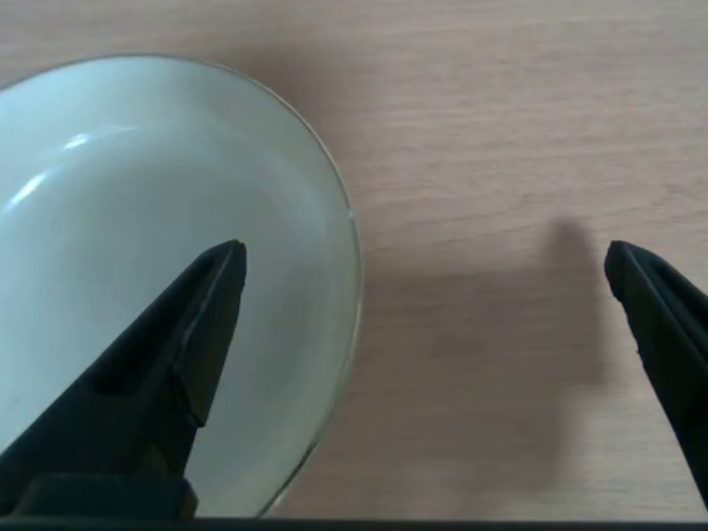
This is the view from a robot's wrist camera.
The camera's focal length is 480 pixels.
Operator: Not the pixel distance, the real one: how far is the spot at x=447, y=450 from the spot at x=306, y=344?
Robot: 4.8 cm
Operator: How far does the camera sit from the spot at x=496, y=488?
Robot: 11.9 cm
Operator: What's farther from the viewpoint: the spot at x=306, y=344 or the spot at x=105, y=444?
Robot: the spot at x=306, y=344
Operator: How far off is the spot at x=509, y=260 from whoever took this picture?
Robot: 13.8 cm
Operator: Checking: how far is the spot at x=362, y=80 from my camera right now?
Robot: 16.9 cm
